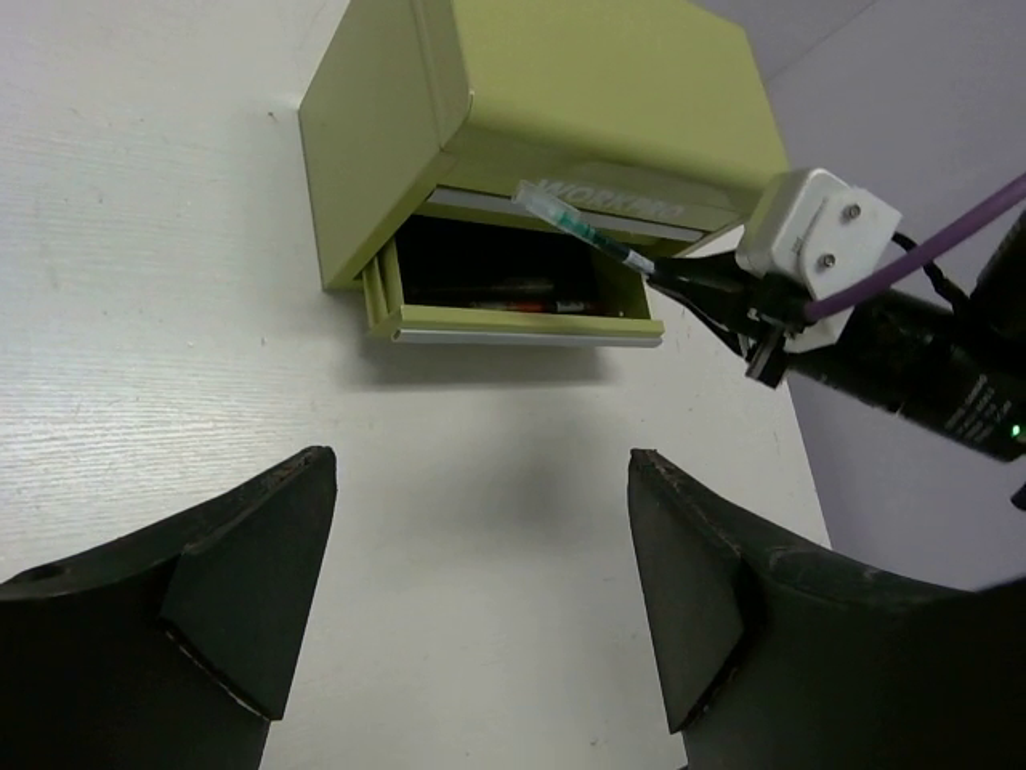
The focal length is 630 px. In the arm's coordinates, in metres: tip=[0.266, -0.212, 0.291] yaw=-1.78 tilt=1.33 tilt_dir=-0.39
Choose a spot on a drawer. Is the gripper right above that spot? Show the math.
Drawer: pixel (451, 281)
Going straight down, the gripper lands at: (211, 568)
Offset right in the image: about 0.126 m
Offset up in the image: about 0.214 m
Image right, in the arm's axes = (cos(yaw), sin(yaw)) = (cos(-1.78), sin(-1.78)) = (-0.208, -0.978)
Image up, in the arm's axes = (-sin(yaw), cos(yaw)) = (0.978, -0.208)
Move = offset right * image right + offset up * image up = 0.126 * (-0.208, -0.978) + 0.214 * (0.978, -0.208) = (0.183, -0.168) m
Goal = tip + move = (0.266, -0.212) + (0.183, -0.168) = (0.449, -0.380) m
Length of the move = sqrt(0.183^2 + (-0.168)^2) = 0.248 m
Lined up (within 0.02 m)? 0.248 >= 0.02, so no
